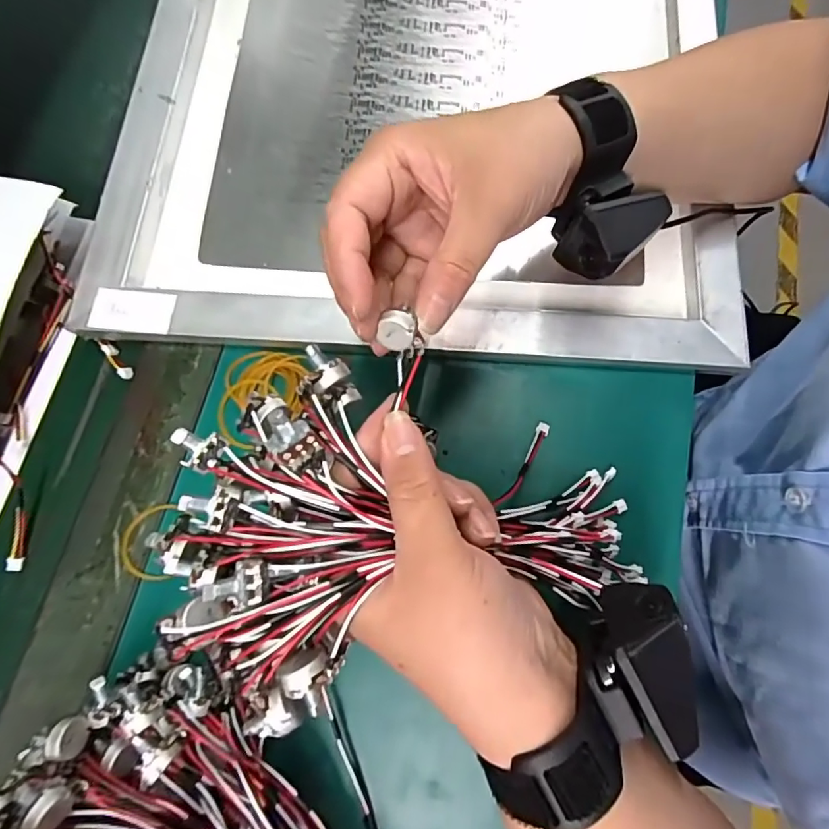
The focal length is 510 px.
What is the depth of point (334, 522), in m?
0.20
